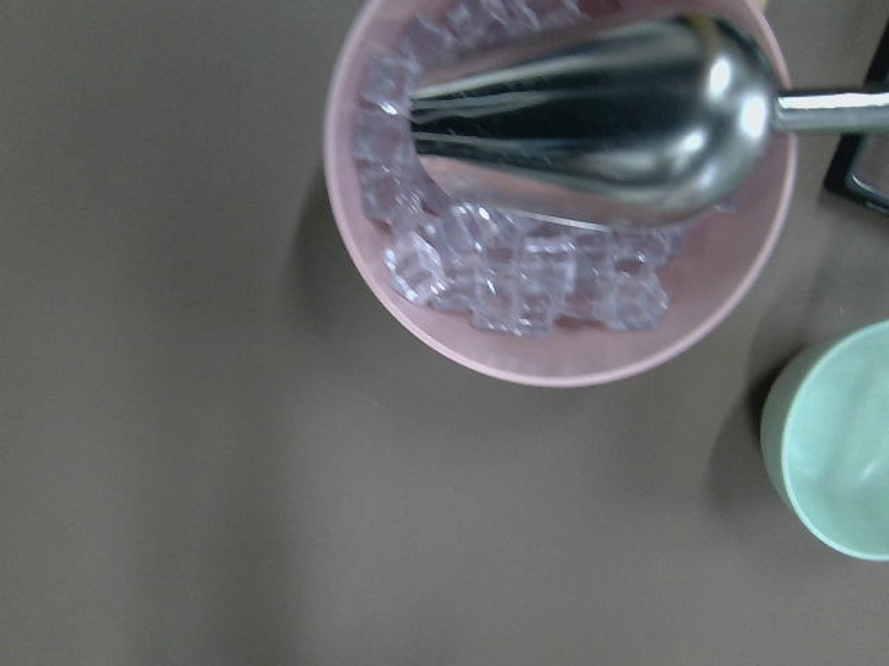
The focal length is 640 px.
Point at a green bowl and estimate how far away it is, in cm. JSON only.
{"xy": [825, 415], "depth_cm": 39.0}
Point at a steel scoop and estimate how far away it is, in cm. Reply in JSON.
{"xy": [636, 124], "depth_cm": 25.1}
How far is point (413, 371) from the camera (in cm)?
36.4
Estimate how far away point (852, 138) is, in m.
0.37
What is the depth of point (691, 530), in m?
0.39
